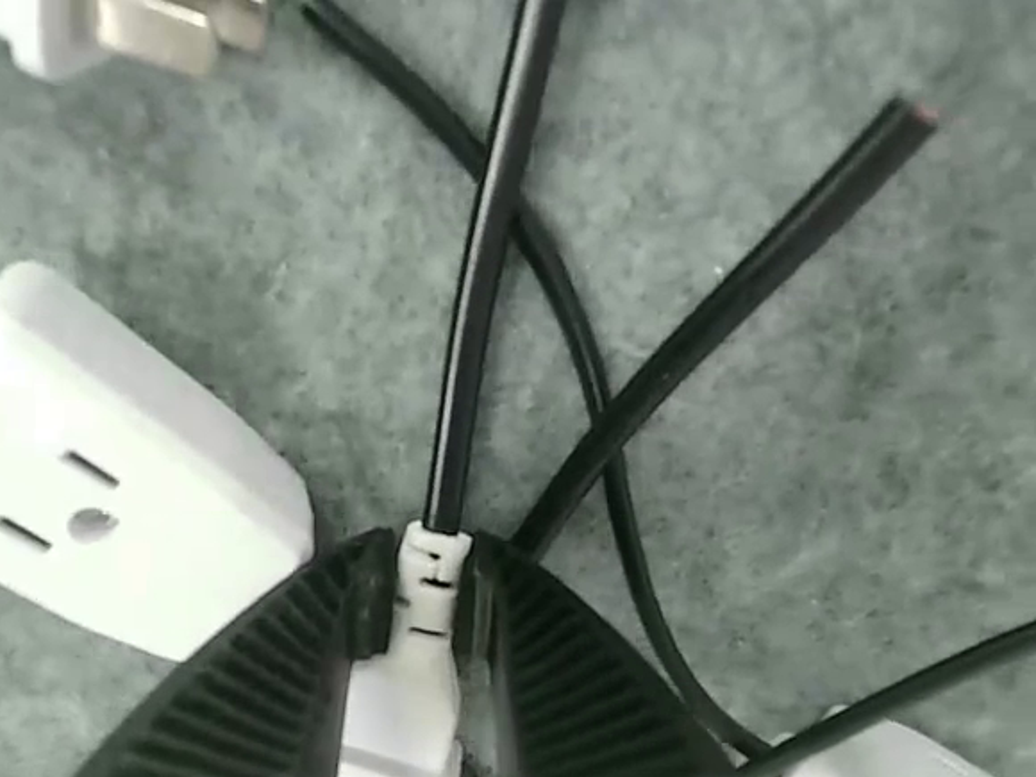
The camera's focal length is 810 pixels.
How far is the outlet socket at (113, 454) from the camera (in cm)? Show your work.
Physical size ≈ 3.7 cm
Opposite edges: (9, 588), (180, 371)
Size in the image = √((180 − 9)² + (588 − 371)²) = 276 px
Distance = focal length × physical size ÷ size in the image = 810 × 3.7 ÷ 276 = 10.9 cm
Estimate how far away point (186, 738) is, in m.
0.09
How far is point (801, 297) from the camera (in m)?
0.12
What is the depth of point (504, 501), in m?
0.13
